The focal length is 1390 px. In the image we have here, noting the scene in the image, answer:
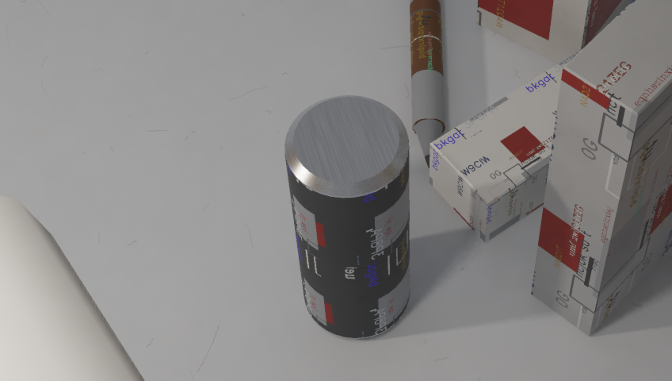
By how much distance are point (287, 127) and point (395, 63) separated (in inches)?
2.91

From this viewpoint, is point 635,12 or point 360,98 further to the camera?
point 360,98

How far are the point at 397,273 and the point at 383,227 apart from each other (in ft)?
0.16

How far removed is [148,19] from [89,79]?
0.05 metres

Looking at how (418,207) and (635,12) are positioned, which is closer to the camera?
(635,12)

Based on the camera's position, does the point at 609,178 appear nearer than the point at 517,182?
Yes

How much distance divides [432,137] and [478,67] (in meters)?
0.07

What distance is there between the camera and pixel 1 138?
764 millimetres

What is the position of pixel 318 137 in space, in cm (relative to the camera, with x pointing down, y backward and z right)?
(-2.2, -58.8, -0.7)

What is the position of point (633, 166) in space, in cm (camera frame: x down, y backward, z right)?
(-1.0, -56.5, 12.1)

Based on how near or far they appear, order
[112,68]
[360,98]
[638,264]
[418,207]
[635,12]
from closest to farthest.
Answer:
[635,12], [360,98], [638,264], [418,207], [112,68]

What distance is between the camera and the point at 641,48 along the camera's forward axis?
54.7 centimetres

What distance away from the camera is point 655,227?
65.5 centimetres

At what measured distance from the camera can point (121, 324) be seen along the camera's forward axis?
696 millimetres

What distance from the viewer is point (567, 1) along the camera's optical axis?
2.396ft

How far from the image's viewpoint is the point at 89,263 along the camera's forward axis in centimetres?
71.6

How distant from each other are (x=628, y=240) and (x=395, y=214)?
0.11 m

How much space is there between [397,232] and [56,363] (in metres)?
0.33

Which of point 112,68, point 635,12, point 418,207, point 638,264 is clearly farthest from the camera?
point 112,68

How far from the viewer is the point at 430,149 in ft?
2.32

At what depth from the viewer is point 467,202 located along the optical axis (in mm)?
703

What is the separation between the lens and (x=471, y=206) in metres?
0.70

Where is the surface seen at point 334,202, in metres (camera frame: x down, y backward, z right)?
(0.005, -0.581, -0.001)
